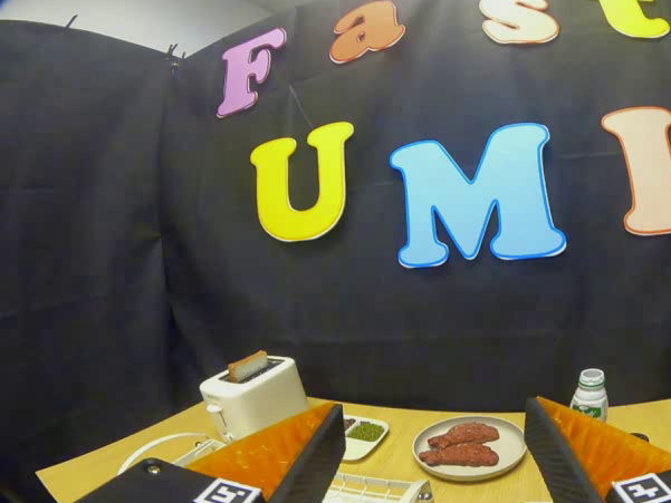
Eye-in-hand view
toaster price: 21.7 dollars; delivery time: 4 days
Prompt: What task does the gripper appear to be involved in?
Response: It seems to be handling or preparing food on a table set with a toaster and dishes.

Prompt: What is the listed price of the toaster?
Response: The toaster is listed at 21.7 dollars.

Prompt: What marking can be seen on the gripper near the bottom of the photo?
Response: There are black and white square patterns, like printed tracking markers, on the gripper.

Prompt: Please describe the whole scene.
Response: A gripper with orange pads on its fingers faces a light wooden table holding a white toaster with bread in it, a plate of reddish-brown meat-like pieces and a bottle. Behind the table hangs a dark cloth backdrop decorated with large colourful letters.

Prompt: Tell me the depth offset from the white bottle at 590,395 to the spot at 506,2. Tell me briefly.
Response: About 26.6 centimetres further away.

Prompt: I'd like the distance from the camera to the spot at 639,156. Tell me briefly.
Response: About 51.1 centimetres from the camera.

Prompt: please estimate depth for the spot at 639,400
Tell me briefly.
Response: Looks like 50.5 centimetres.

